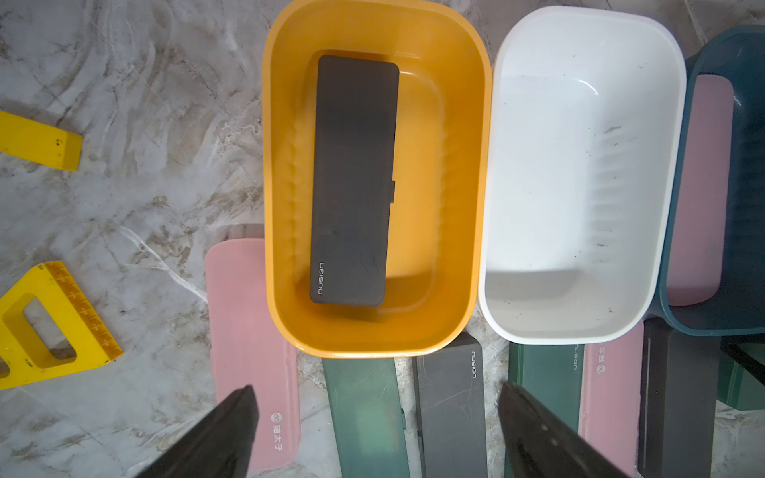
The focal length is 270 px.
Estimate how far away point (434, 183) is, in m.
0.26
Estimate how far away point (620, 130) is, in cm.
25.1
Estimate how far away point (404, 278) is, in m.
0.27
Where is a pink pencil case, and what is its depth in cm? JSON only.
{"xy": [253, 357], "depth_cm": 25.8}
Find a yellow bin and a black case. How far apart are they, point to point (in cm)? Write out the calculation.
Yellow bin: pixel (415, 34), depth ~ 20.7 cm
Black case: pixel (357, 88), depth ~ 21.8 cm
Gap across the image ~ 5.7 cm
Depth gap = 21.8 - 20.7 = 1.1 cm
Distance = sqrt(gap across the image**2 + depth gap**2) = sqrt(5.7**2 + 1.1**2) = 5.8 cm
